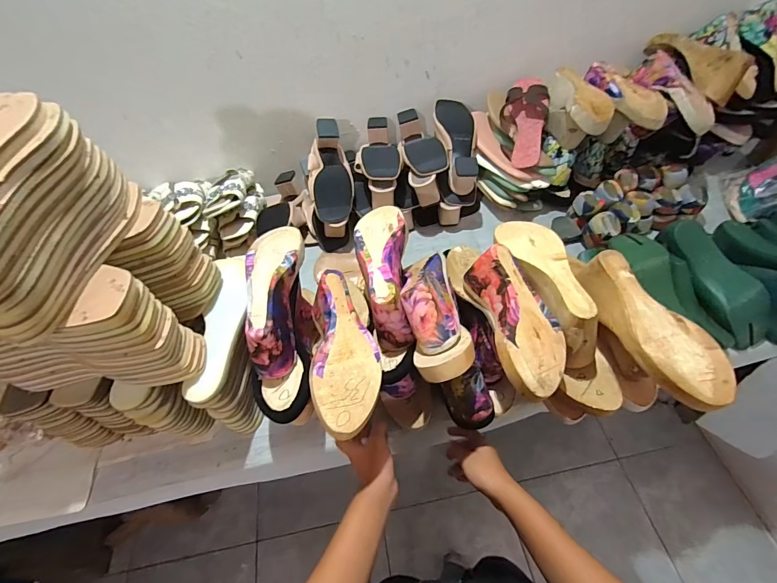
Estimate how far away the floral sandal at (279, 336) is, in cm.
50.8
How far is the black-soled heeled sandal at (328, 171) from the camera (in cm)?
80.1
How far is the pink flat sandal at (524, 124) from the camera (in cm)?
81.9
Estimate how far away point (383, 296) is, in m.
0.505
